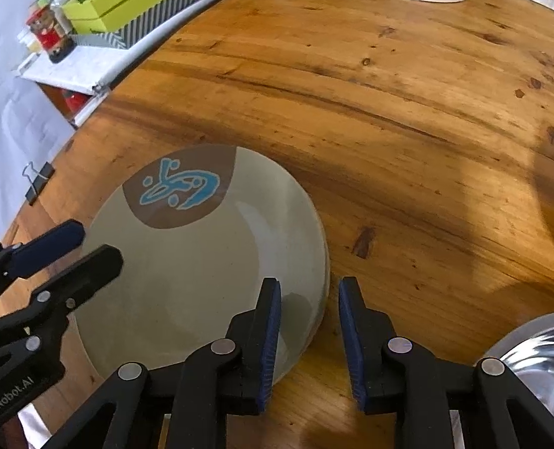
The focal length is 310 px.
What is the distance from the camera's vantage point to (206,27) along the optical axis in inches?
13.00

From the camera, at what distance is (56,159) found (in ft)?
0.935

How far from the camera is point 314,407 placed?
0.440 ft

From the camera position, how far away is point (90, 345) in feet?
0.434

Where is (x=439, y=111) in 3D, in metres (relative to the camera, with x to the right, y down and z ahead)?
(0.119, -0.083, 0.193)

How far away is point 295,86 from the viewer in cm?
23.6

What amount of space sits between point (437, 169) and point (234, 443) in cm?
20.1

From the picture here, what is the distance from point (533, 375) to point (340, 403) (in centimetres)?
10.2

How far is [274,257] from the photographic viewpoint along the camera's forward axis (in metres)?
0.136

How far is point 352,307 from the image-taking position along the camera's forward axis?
9.6cm

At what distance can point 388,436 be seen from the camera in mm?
118

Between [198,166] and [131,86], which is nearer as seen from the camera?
[198,166]

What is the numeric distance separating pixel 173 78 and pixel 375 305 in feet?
0.949

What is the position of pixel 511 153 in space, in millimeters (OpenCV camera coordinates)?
(162, -48, 165)

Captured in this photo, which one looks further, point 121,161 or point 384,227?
point 121,161

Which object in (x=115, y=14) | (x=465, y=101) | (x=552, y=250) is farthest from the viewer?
(x=115, y=14)

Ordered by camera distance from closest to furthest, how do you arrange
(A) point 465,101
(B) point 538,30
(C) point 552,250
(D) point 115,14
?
(C) point 552,250 → (A) point 465,101 → (B) point 538,30 → (D) point 115,14

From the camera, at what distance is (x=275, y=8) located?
31.9cm

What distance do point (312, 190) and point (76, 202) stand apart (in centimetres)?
21.4

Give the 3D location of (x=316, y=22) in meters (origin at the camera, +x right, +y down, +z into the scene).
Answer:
(0.038, -0.220, 0.281)

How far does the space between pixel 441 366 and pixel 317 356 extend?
0.089 m

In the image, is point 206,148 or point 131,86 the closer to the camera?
point 206,148

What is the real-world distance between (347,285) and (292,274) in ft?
0.087
